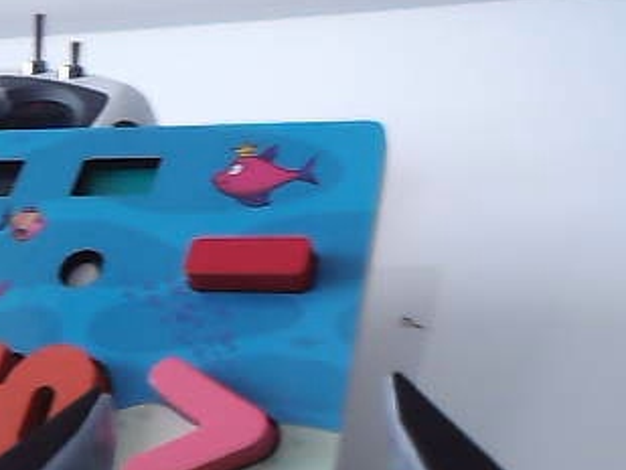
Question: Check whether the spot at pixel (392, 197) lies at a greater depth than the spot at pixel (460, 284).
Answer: yes

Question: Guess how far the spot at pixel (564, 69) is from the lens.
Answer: Close to 0.431 m.

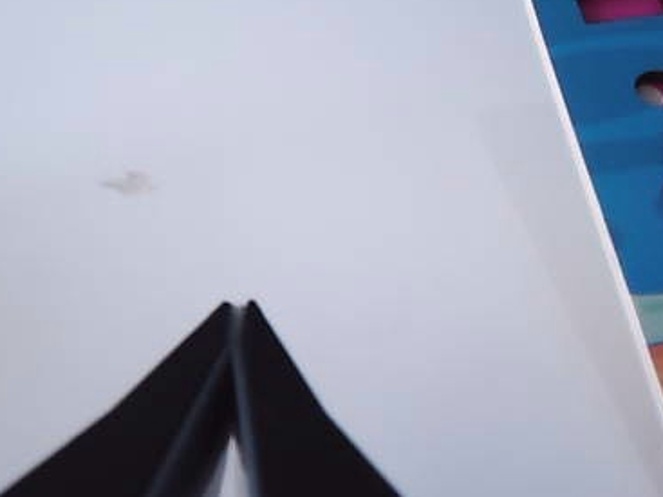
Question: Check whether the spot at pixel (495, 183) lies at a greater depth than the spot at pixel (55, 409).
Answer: yes

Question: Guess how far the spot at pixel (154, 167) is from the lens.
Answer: Close to 0.305 m.

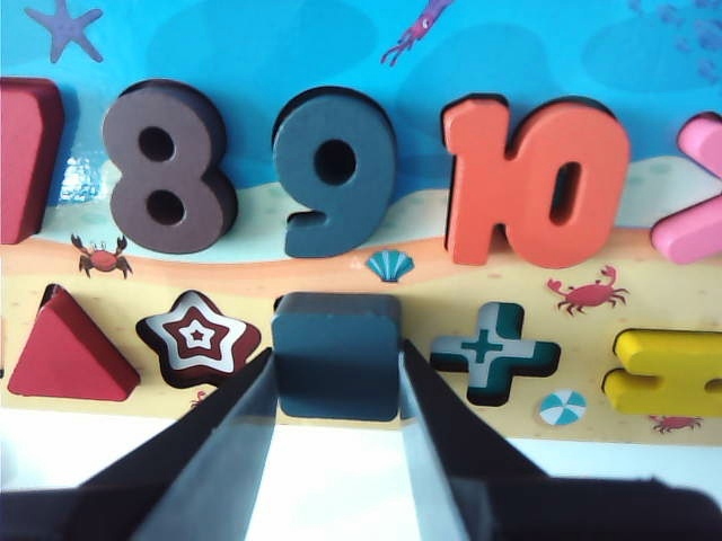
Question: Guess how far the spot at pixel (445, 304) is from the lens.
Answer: Close to 0.134 m.

